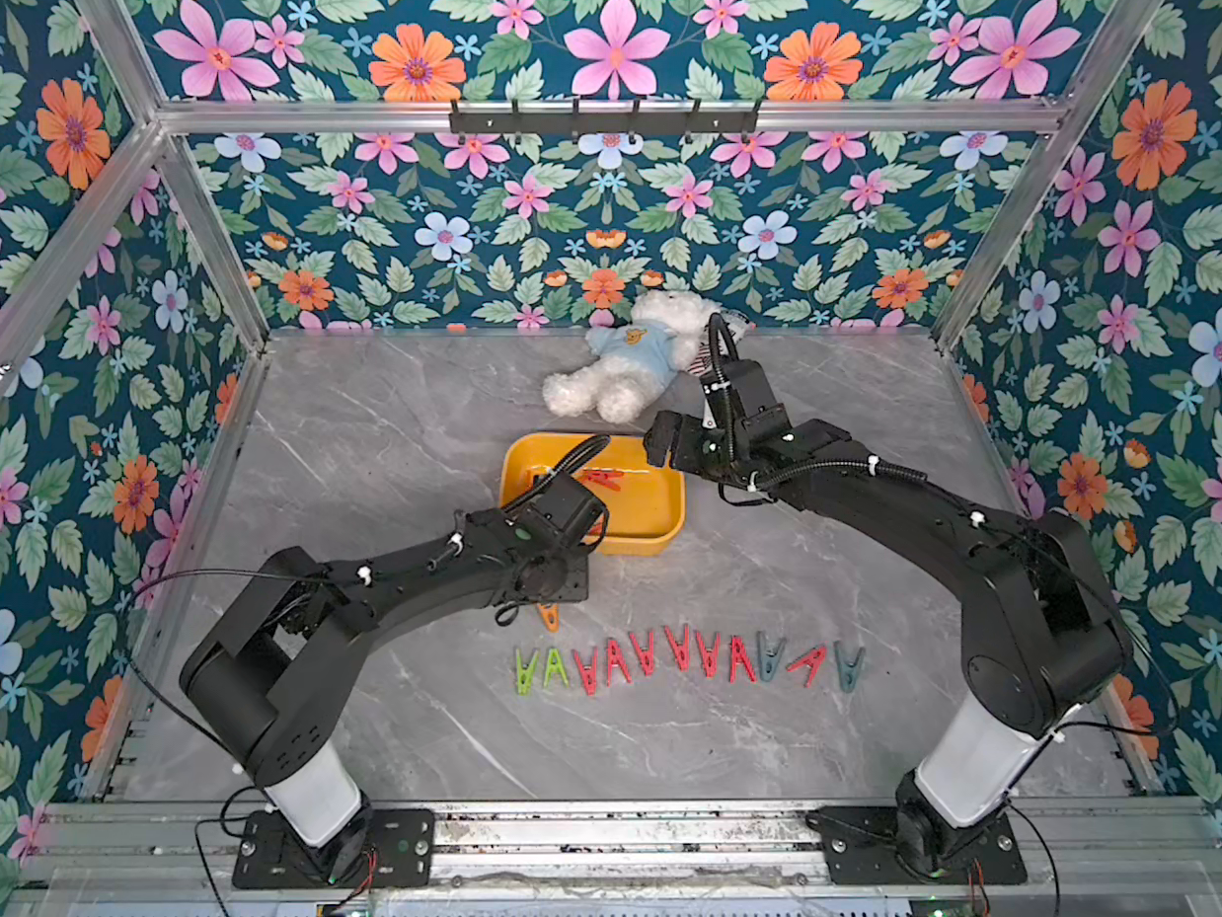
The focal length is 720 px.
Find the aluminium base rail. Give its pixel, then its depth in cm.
(68, 853), 76.6 cm
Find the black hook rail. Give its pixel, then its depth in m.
(517, 123), 0.936 m
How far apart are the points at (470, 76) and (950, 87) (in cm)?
62.1
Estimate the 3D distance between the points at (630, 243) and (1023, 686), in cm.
80.9
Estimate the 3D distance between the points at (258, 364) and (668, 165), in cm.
74.9
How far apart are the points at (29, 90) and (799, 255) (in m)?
1.015
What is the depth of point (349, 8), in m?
0.857
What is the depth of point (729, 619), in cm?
91.6
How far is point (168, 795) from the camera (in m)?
0.790
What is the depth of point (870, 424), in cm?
111.1
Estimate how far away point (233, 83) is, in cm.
92.7
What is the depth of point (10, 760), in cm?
74.0
